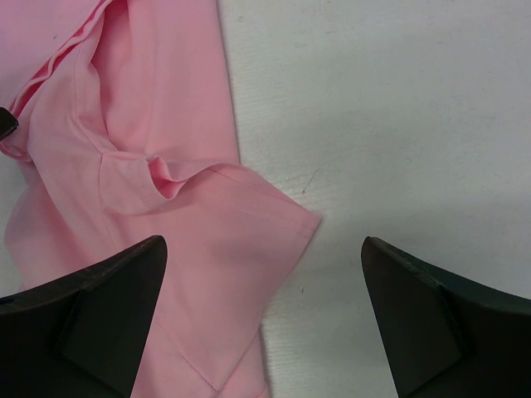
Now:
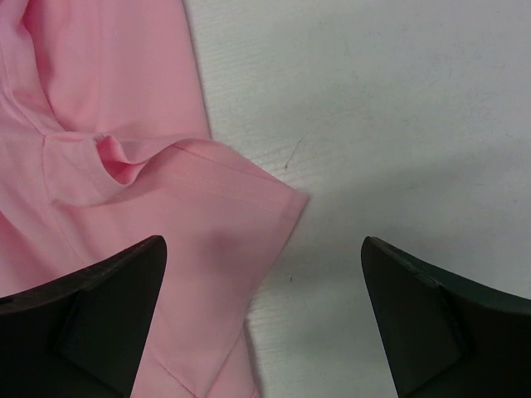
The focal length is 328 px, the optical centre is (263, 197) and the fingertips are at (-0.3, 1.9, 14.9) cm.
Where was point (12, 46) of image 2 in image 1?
[84, 80]
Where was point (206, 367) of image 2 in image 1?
[223, 363]
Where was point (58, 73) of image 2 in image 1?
[117, 103]
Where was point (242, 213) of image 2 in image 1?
[263, 230]
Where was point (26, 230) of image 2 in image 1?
[79, 232]
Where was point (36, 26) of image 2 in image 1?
[102, 65]
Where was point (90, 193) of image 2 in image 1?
[136, 204]
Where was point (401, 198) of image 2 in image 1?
[402, 224]
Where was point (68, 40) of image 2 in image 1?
[127, 76]
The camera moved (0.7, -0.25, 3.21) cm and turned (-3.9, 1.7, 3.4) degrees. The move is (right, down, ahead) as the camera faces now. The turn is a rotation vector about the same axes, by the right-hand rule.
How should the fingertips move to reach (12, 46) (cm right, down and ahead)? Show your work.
Match in image 1: (84, 80)
Lens distortion: small
Without the rotation = (84, 80) rotated by (3.9, -1.7, -3.4) degrees = (59, 64)
Disparity in x = 59 - 12 = 47 px
Pixels from centre = 59 - 263 = -204 px
Depth = (focal length × move right - pixels from centre × move ahead) / disparity = (328 × 0.7 - (-204) × 3.21) / 47 = (229.6 - (-654.84)) / 47 = 884.44 / 47 = 18.8 cm
Right of the camera ≈ -14.6 cm
Down from the camera ≈ -8.8 cm
From the fingertips = (right, down, depth) - fingertips = (-14.6, -8.8, 18.8) - (-0.3, 1.9, 14.9) = (-14.3, -10.7, 3.9) cm
Would closing now pinch that exact spot? no
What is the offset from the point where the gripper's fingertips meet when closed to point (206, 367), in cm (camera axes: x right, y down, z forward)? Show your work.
Match in image 1: (223, 363)
Lens distortion: small
Without the rotation = (223, 363) rotated by (3.9, -1.7, -3.4) degrees = (224, 339)
Disparity in y = 339 - 367 = -28 px
Pixels from centre = 339 - 197 = 142 px
Depth = (focal length × move down - pixels from centre × move ahead) / disparity = (328 × (-0.25) - 142 × 3.21) / (-28) = (-82 - 455.82) / (-28) = -537.82 / (-28) = 19.2 cm
Right of the camera ≈ -3.4 cm
Down from the camera ≈ 10.1 cm
From the fingertips = (right, down, depth) - fingertips = (-3.4, 10.1, 19.2) - (-0.3, 1.9, 14.9) = (-3.1, 8.2, 4.3) cm
Would closing now pinch that exact spot? no
